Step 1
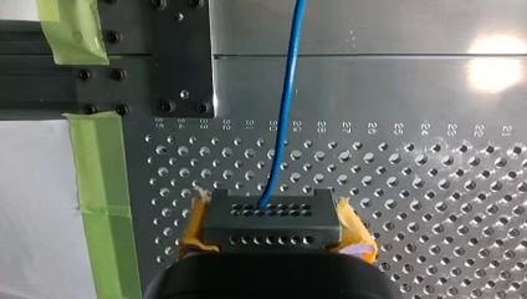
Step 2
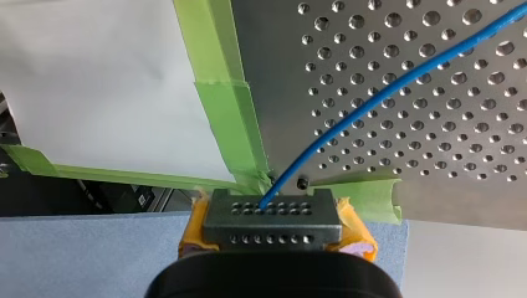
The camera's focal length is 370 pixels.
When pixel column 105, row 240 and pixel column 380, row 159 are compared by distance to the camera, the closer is pixel column 380, row 159.
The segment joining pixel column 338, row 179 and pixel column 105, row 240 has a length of 11.0 inches.
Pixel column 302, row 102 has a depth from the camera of 10.9 inches.
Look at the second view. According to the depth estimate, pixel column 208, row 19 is 9.5 inches from the camera.
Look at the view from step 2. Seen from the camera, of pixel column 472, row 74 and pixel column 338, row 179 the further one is pixel column 338, row 179.
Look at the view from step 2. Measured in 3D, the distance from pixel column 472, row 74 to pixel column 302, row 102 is 4.3 inches.
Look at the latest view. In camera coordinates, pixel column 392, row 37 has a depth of 8.7 inches.
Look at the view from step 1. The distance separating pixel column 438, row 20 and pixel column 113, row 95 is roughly 10.4 inches.
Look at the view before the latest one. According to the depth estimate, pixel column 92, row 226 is 14.5 inches from the camera.
